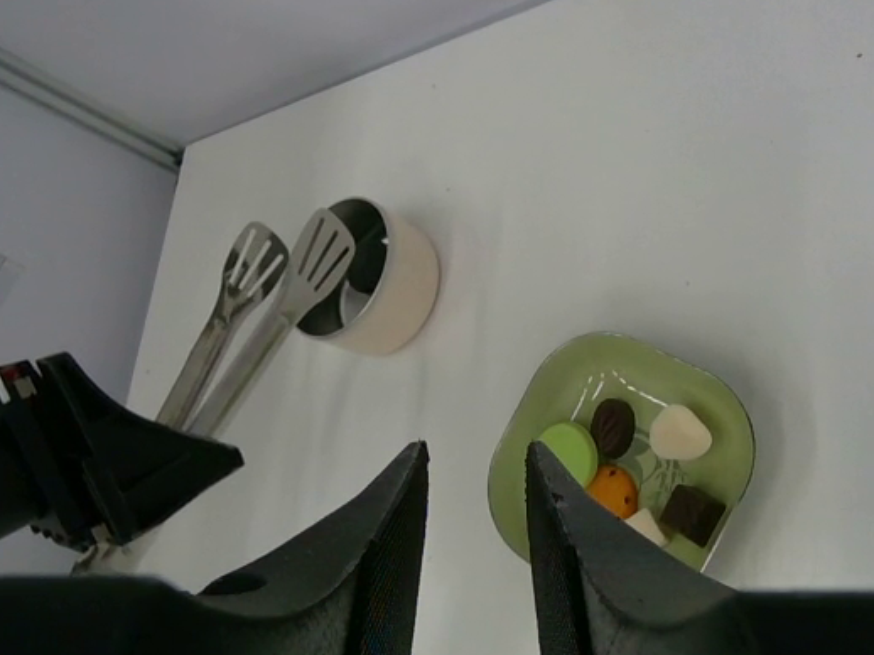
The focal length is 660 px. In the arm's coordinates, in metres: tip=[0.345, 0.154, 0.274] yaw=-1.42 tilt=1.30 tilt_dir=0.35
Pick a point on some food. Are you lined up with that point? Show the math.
Food: at (615, 422)
Where the gripper would land, going straight down: (751, 543)
Error right in the picture ~ -0.067 m
Error up in the picture ~ 0.073 m
Picture right, in the arm's axes = (cos(yaw), sin(yaw)) = (cos(-1.42), sin(-1.42)) = (0.150, -0.989)
Picture up, in the arm's axes = (-sin(yaw), cos(yaw)) = (0.989, 0.150)
Move = error right * picture right + error up * picture up = -0.067 * (0.150, -0.989) + 0.073 * (0.989, 0.150) = (0.062, 0.077) m
Goal = tip + move = (0.345, 0.154) + (0.062, 0.077) = (0.407, 0.231) m
Distance to move = sqrt(0.062**2 + 0.077**2) = 0.099 m
Lined up (within 0.02 m)? 0.099 >= 0.02, so no
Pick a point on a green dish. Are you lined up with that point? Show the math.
Green dish: at (738, 441)
Where the gripper would land, going straight down: (751, 543)
Error right in the picture ~ 0.006 m
Error up in the picture ~ 0.049 m
Picture right, in the arm's axes = (cos(yaw), sin(yaw)) = (cos(-1.42), sin(-1.42)) = (0.150, -0.989)
Picture up, in the arm's axes = (-sin(yaw), cos(yaw)) = (0.989, 0.150)
Move = error right * picture right + error up * picture up = 0.006 * (0.150, -0.989) + 0.049 * (0.989, 0.150) = (0.049, 0.001) m
Goal = tip + move = (0.345, 0.154) + (0.049, 0.001) = (0.394, 0.155) m
Distance to move = sqrt(0.049**2 + 0.001**2) = 0.049 m
Lined up (within 0.02 m)? 0.049 >= 0.02, so no
